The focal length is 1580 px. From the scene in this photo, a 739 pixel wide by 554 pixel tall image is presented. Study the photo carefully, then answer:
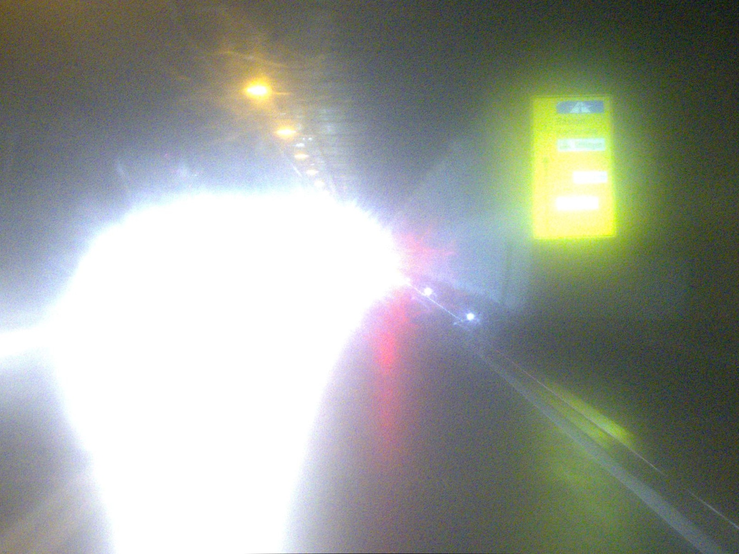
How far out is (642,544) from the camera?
32.8 m

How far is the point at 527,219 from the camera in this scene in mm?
33224

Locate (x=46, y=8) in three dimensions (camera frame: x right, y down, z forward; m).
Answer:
(-4.55, -3.76, 22.30)

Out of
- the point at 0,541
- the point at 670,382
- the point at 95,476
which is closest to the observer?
the point at 0,541

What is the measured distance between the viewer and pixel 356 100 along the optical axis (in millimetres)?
33136

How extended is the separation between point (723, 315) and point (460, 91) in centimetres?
714

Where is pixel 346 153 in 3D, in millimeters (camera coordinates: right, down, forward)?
(-477, -2596, 33325)

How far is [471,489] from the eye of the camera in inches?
1303

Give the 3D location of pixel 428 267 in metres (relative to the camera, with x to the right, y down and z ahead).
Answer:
(1.26, -0.21, 33.39)

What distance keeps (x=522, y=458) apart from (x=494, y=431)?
0.80 m

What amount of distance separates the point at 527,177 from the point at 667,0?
4605 millimetres

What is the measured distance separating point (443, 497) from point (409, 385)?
8.08ft

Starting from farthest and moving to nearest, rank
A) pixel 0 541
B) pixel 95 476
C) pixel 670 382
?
pixel 670 382
pixel 95 476
pixel 0 541

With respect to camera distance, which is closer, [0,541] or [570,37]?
[0,541]

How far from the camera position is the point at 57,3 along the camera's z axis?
72.4 ft

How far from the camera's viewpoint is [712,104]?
32.7m

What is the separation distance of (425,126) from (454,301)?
3.72 meters

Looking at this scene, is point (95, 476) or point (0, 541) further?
point (95, 476)

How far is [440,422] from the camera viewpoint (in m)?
33.3

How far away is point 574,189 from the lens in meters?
33.1

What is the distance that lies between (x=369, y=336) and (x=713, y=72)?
29.4ft

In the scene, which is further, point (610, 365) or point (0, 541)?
point (610, 365)

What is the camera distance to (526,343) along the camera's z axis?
1307 inches
